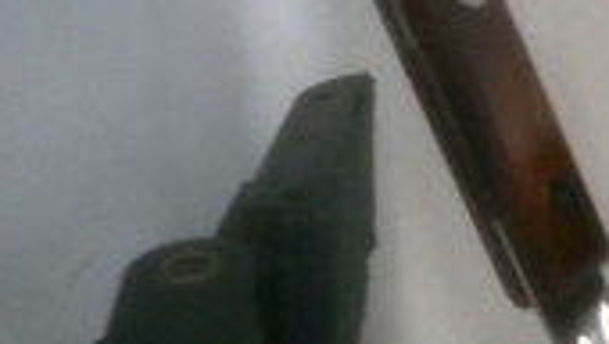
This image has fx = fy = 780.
Which lies at a shorter distance from the camera: pixel (134,170) or the handle at pixel (492,98)?
The handle at pixel (492,98)
In this image, which is closer: pixel (377,317) or pixel (574,320)?
Pixel (574,320)
camera distance: pixel (152,159) less than pixel (306,252)? Reply YES or NO.
NO
How far does the camera sit from pixel (342,206)?
Around 7.4 centimetres
